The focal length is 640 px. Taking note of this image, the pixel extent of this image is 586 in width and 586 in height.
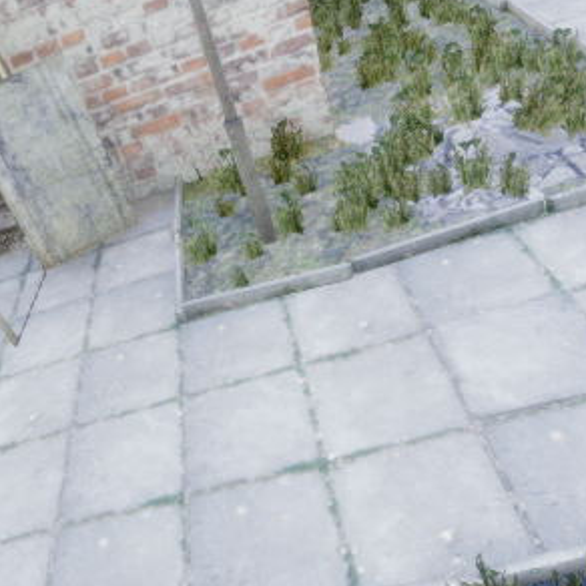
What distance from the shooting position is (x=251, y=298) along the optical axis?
19.5 feet

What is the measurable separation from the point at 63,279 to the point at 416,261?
13.0ft

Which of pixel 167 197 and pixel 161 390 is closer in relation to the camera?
pixel 161 390

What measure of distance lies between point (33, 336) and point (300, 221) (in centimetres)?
302

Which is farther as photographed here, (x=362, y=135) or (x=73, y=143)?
(x=362, y=135)

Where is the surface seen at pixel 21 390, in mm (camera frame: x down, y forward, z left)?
(934, 5759, 2617)

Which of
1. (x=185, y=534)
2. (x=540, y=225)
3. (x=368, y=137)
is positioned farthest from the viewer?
(x=368, y=137)

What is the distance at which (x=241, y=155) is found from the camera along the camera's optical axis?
6131mm

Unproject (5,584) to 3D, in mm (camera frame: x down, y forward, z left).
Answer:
(2033, 4056, 2004)

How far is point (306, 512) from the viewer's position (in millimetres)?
4064

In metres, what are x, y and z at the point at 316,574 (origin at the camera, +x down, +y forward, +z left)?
(1.66, 3.71, -0.12)

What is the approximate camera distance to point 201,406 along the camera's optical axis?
504 centimetres

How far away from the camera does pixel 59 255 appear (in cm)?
716

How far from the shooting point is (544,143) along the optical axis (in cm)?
686

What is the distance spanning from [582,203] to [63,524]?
497cm

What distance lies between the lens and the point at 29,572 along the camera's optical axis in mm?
4097

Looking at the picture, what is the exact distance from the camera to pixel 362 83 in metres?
9.12

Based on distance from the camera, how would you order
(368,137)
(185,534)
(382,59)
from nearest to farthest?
(185,534), (368,137), (382,59)

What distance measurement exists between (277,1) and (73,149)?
2.80 metres

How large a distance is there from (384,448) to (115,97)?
5.45 m

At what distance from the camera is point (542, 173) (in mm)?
6460

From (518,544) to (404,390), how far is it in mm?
1347

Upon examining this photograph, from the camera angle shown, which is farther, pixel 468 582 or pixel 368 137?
pixel 368 137
